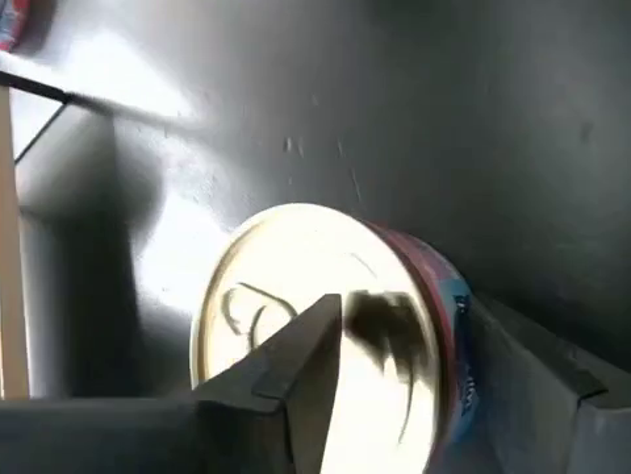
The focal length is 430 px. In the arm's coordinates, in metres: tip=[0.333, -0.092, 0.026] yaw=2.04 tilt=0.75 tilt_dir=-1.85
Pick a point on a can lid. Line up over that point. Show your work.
Can lid: pixel (321, 258)
Where the gripper would land: (408, 316)
Gap right in the picture ≈ -0.018 m
Gap up in the picture ≈ 0.015 m
Picture right, in the arm's axes = (cos(yaw), sin(yaw)) = (cos(2.04), sin(2.04)) = (-0.452, 0.892)
Picture up, in the arm's axes = (-sin(yaw), cos(yaw)) = (-0.892, -0.452)
Move = gap right · picture right + gap up · picture up = -0.018 · (-0.452, 0.892) + 0.015 · (-0.892, -0.452) = (-0.005, -0.023) m
New position = tip + move = (0.333, -0.092) + (-0.005, -0.023) = (0.328, -0.115) m
Distance to move = √((-0.005)² + (-0.023)²) = 0.024 m
Lined up already (within 0.02 m)? 0.024 ≥ 0.02, so no
